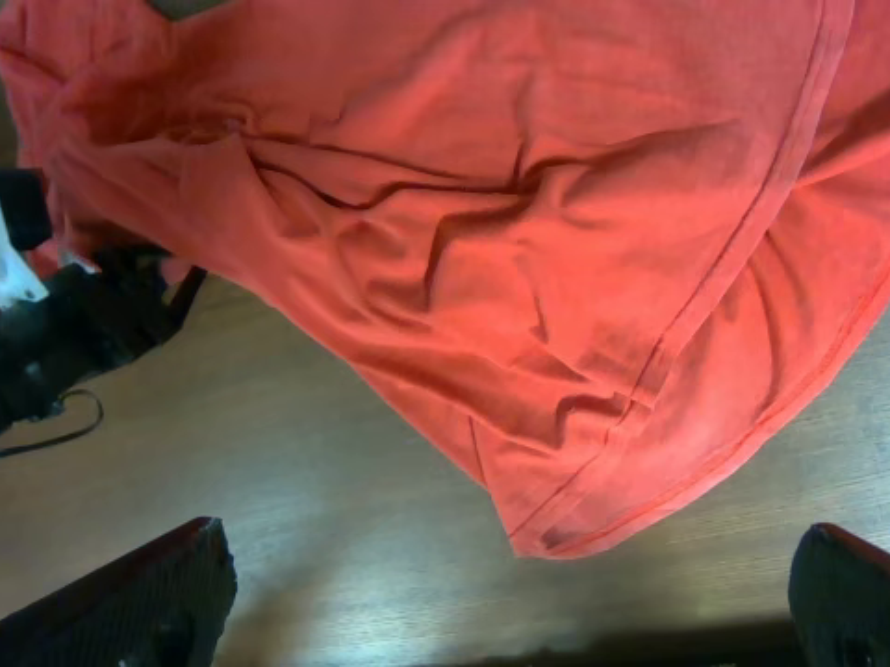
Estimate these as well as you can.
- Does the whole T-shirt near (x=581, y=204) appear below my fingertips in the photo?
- no
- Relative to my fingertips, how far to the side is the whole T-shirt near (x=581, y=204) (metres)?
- 0.038m to the right
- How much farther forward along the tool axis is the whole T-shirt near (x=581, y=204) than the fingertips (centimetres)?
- 27.6cm
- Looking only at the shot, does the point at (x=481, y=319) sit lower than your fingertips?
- no
